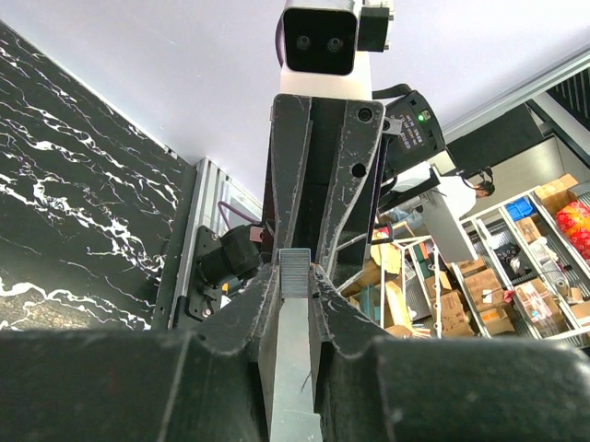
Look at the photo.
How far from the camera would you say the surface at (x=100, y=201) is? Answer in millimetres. roughly 551 mm
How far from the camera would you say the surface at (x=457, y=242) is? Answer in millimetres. roughly 1016 mm
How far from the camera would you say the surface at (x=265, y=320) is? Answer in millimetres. roughly 94 mm
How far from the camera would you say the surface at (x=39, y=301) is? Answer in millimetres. roughly 414 mm
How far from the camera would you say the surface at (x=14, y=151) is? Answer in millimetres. roughly 473 mm
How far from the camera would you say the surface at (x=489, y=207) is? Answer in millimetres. roughly 3386 mm
